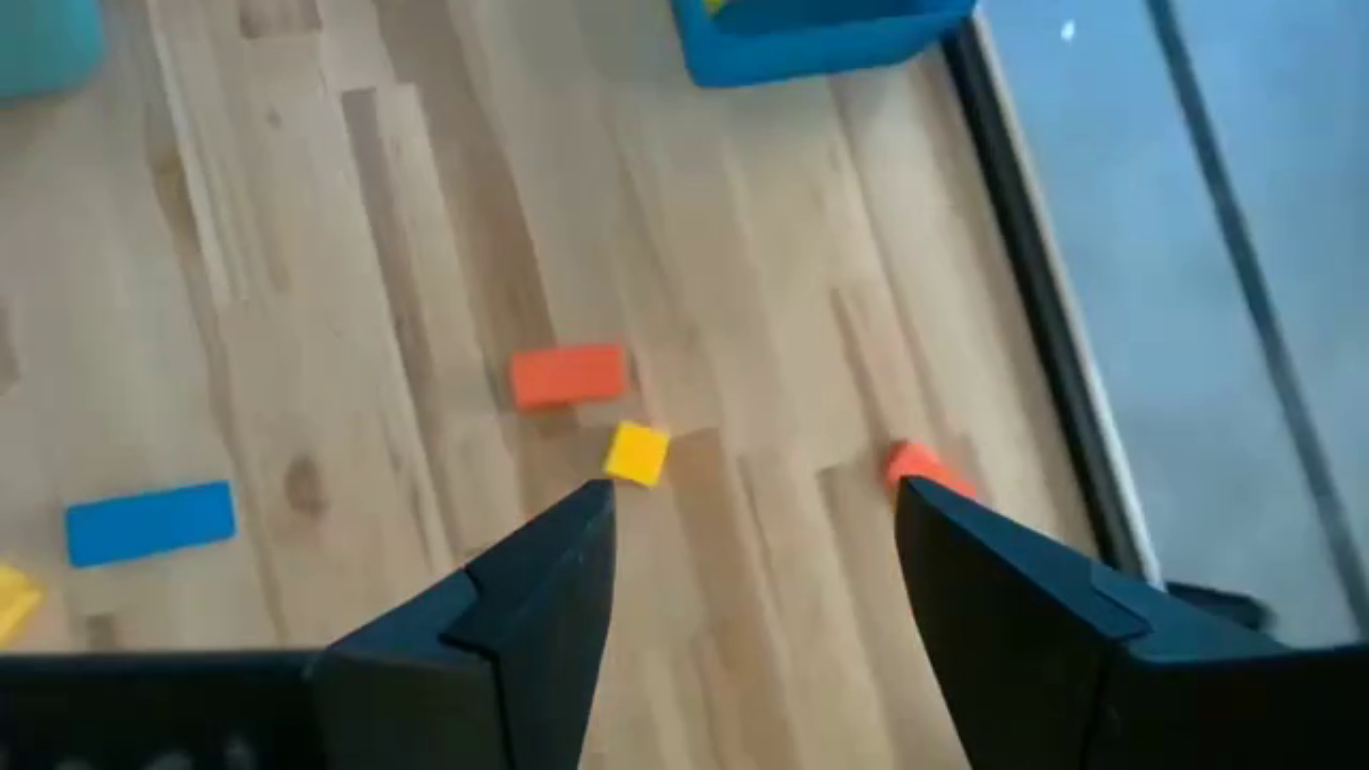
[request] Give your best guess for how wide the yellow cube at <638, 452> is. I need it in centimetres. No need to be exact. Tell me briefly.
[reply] I'd put it at 3cm.
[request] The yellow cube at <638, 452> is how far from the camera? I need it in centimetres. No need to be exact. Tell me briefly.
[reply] Around 39cm.
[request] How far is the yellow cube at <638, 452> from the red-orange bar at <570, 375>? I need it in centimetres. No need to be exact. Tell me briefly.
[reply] Looks like 6cm.
